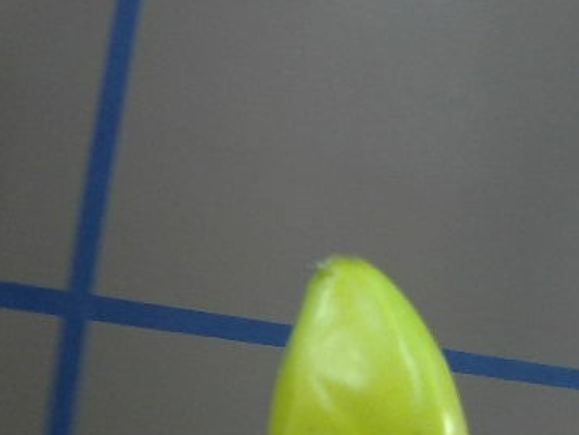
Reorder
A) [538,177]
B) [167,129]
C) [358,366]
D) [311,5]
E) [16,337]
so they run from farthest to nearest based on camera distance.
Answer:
1. [538,177]
2. [311,5]
3. [167,129]
4. [16,337]
5. [358,366]

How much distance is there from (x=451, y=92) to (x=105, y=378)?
21.1cm

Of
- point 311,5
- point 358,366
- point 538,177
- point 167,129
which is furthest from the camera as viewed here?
point 538,177

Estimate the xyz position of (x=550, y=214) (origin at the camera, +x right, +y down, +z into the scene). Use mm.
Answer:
(137, -2, 387)

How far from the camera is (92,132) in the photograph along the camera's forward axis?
0.31 meters

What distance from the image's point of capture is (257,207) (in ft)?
1.09

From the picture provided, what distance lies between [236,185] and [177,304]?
5.8 cm

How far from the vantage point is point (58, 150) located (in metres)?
0.30

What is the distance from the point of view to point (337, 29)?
350mm

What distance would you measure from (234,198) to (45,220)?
0.08 m

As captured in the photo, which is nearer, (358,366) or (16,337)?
(358,366)

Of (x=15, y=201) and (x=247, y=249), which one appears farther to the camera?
(x=247, y=249)

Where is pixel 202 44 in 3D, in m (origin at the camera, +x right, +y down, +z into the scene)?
(-0.038, -0.076, 0.327)

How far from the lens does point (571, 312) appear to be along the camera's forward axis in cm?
38.8

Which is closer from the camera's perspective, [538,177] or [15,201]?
[15,201]

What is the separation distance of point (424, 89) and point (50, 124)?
0.17 meters

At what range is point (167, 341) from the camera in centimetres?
31.5

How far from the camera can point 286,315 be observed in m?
0.33

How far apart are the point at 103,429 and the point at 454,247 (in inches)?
7.18

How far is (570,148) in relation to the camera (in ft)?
1.29

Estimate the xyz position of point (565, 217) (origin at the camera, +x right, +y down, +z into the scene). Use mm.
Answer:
(146, 0, 390)

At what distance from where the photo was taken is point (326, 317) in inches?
5.50

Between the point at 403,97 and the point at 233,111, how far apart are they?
0.09m
